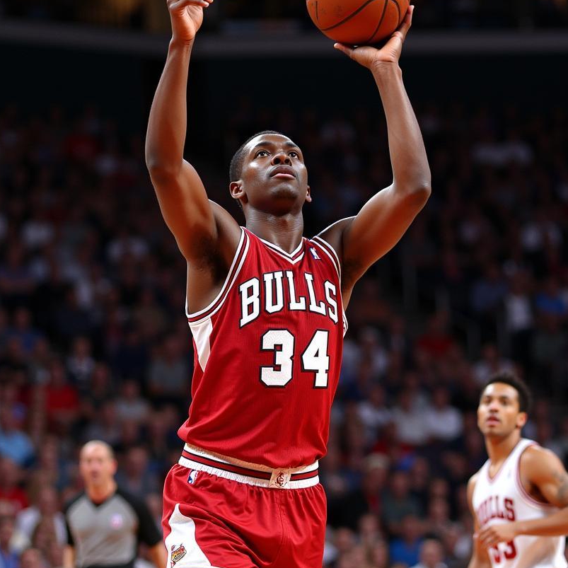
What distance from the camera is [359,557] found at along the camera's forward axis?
1084cm

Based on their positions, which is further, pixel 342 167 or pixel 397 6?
pixel 342 167

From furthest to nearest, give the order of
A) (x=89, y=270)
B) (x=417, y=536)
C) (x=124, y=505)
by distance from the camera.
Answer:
(x=89, y=270) > (x=417, y=536) > (x=124, y=505)

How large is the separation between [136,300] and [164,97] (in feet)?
36.7

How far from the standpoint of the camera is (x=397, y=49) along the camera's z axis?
4.68 meters

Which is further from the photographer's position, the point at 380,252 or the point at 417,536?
the point at 417,536

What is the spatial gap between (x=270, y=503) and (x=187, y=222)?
1.01 meters

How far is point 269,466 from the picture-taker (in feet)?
14.4

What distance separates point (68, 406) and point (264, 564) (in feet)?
29.1

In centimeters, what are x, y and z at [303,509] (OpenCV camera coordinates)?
(7, 79, 449)

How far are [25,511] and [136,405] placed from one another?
237 centimetres

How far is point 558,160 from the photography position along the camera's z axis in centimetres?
1966

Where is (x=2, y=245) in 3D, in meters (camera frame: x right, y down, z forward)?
(-3.41, -0.47, 15.42)

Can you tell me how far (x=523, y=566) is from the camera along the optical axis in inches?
262

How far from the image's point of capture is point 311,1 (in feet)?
16.1

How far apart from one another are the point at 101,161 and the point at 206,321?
14.2m

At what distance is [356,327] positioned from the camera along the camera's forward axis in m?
16.0

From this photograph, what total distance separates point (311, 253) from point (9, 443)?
26.2ft

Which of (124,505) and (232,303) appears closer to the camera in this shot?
(232,303)

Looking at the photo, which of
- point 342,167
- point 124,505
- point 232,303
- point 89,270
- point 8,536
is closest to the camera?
point 232,303

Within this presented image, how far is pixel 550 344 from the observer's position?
52.4ft

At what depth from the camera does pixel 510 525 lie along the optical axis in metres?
6.34

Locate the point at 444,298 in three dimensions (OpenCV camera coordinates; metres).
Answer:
(2.15, 0.20, 17.16)
